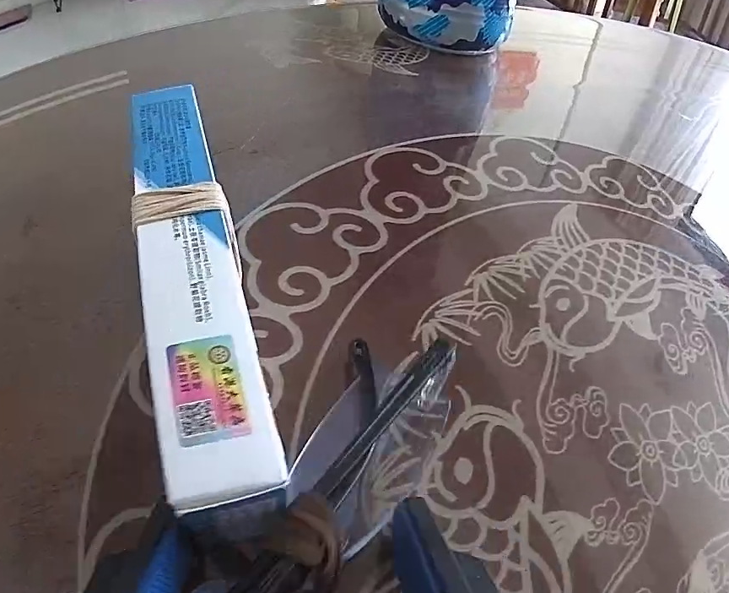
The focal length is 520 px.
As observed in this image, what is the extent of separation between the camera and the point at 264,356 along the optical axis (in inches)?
5.89

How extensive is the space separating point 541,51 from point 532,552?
1.130ft

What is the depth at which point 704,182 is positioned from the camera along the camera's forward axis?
0.866ft

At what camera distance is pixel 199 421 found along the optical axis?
9.4 cm

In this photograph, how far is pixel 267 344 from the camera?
0.153 metres

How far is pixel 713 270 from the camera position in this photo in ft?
0.691

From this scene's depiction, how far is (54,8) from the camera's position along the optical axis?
69.34 inches

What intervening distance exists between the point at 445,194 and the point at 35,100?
23.3 centimetres

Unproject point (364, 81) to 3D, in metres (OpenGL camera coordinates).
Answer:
(0.003, 0.117, -0.265)

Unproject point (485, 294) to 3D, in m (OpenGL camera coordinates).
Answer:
(0.042, 0.001, -0.176)

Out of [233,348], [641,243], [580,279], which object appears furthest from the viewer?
[641,243]

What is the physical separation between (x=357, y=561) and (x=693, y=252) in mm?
210

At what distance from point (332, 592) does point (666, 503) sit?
10.8 cm

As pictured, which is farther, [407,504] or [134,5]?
[134,5]

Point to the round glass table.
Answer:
(680,147)

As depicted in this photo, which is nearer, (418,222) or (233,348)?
(233,348)

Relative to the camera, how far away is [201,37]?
297mm

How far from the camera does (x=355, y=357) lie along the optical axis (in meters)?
0.153
